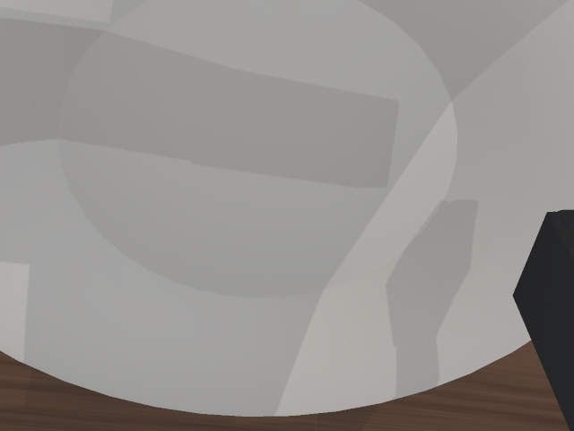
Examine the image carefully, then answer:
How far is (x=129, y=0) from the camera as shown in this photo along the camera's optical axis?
8.3cm

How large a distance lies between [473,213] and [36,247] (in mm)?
94

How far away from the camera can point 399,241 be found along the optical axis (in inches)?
4.83

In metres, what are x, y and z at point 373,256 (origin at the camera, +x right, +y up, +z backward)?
(0.021, -0.010, -0.126)

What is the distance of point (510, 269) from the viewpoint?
0.115 metres

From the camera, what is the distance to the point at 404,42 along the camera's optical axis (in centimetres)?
9.0

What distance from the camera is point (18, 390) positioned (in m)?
0.174

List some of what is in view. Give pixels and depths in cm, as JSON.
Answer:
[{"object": "plate", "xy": [269, 182], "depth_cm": 11.0}]

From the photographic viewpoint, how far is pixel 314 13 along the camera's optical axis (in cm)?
8.6

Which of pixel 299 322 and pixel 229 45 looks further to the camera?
pixel 299 322

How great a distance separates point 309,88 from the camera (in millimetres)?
95

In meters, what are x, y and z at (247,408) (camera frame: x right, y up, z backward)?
(-0.011, -0.052, -0.144)

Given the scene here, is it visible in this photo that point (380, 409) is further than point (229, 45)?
Yes

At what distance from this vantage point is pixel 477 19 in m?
0.082

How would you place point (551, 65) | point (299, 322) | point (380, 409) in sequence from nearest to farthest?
point (551, 65) → point (299, 322) → point (380, 409)

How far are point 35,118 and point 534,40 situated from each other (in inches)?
3.37

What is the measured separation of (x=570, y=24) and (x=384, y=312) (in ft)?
0.257

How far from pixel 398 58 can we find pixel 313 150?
0.024 metres
